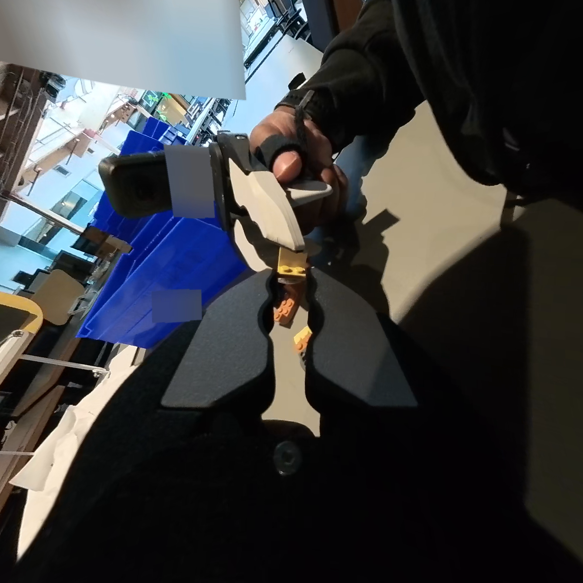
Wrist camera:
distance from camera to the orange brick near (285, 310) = 0.22m
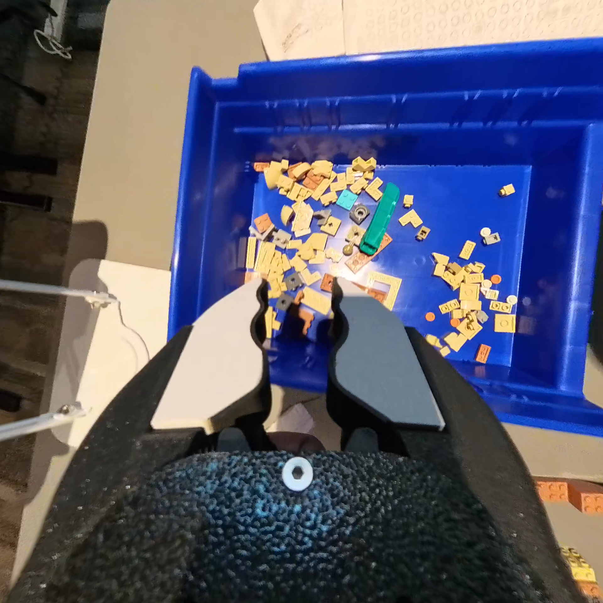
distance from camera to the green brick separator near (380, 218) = 0.24m
